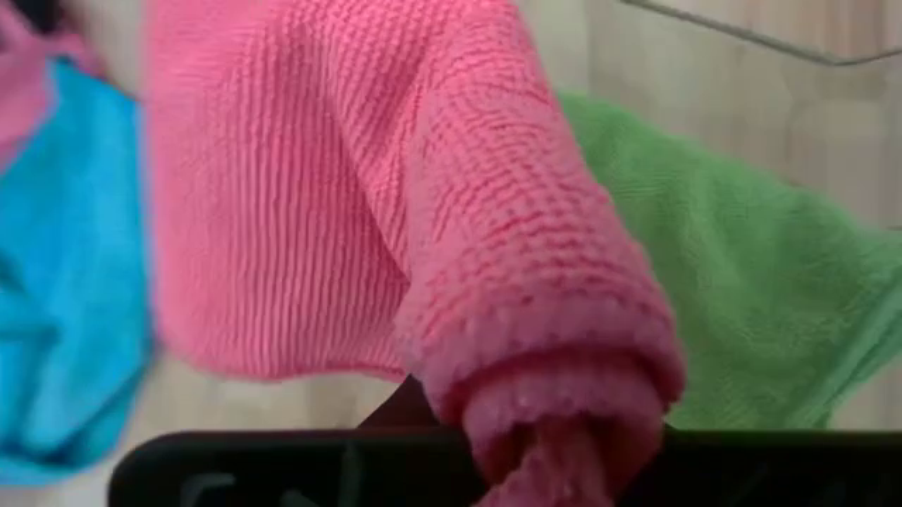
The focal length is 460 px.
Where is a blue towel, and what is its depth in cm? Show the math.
Pixel: (73, 269)
Endpoints: (75, 69), (75, 471)
Size in pixels = 471 - 69 = 402 px
Actual size ≈ 26.2 cm
Distance from the camera = focal length * actual size / size in pixels = 460 * 26.2 / 402 = 30.0 cm
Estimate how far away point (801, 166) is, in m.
0.15
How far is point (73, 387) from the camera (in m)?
0.28
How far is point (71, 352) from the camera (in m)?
0.28
